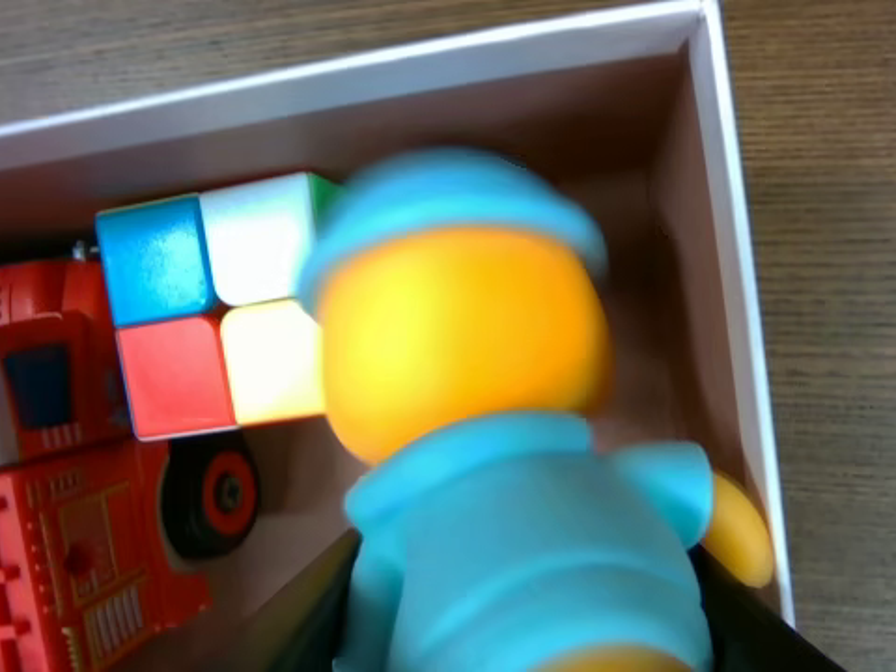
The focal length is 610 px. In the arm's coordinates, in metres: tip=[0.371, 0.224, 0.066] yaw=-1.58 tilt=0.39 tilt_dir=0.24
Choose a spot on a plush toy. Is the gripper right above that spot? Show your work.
Plush toy: at (523, 568)
Going straight down, the gripper lands at: (548, 446)
Gap right in the picture ≈ 0.004 m
Gap up in the picture ≈ 0.012 m, ignoring height (the point only appears below the landing spot because of the viewpoint)
Picture right, in the arm's axes = (cos(yaw), sin(yaw)) = (cos(-1.58), sin(-1.58)) = (-0.009, -1.000)
Picture up, in the arm's axes = (-sin(yaw), cos(yaw)) = (1.000, -0.009)
Move = gap right * picture right + gap up * picture up = 0.004 * (-0.009, -1.000) + 0.012 * (1.000, -0.009) = (0.012, -0.004) m
New position = tip + move = (0.371, 0.224) + (0.012, -0.004) = (0.383, 0.220) m
Length of the move = sqrt(0.012^2 + (-0.004)^2) = 0.013 m
Lined up (within 0.02 m)? 0.013 < 0.02, so yes
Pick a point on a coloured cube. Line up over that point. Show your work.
Coloured cube: at (258, 213)
Going straight down, the gripper lands at: (548, 446)
Gap right in the picture ≈ -0.056 m
Gap up in the picture ≈ 0.057 m
Picture right, in the arm's axes = (cos(yaw), sin(yaw)) = (cos(-1.58), sin(-1.58)) = (-0.009, -1.000)
Picture up, in the arm's axes = (-sin(yaw), cos(yaw)) = (1.000, -0.009)
Move = gap right * picture right + gap up * picture up = -0.056 * (-0.009, -1.000) + 0.057 * (1.000, -0.009) = (0.058, 0.055) m
New position = tip + move = (0.371, 0.224) + (0.058, 0.055) = (0.429, 0.279) m
Length of the move = sqrt(0.058^2 + 0.055^2) = 0.080 m
Lined up before moving (within 0.02 m)? 0.080 >= 0.02, so no
